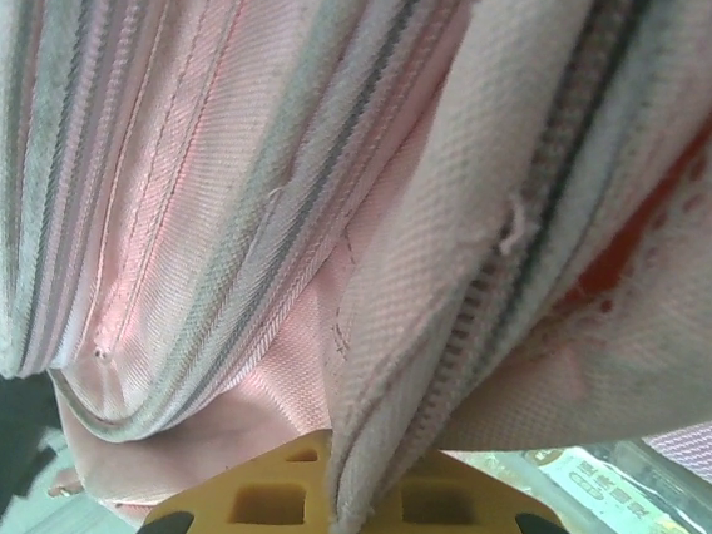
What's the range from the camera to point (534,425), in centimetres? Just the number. 7.6
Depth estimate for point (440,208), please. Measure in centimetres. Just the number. 5.6
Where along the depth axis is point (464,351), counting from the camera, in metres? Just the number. 0.063
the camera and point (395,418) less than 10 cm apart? Yes.
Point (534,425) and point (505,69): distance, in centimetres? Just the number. 5.3
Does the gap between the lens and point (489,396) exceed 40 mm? Yes.
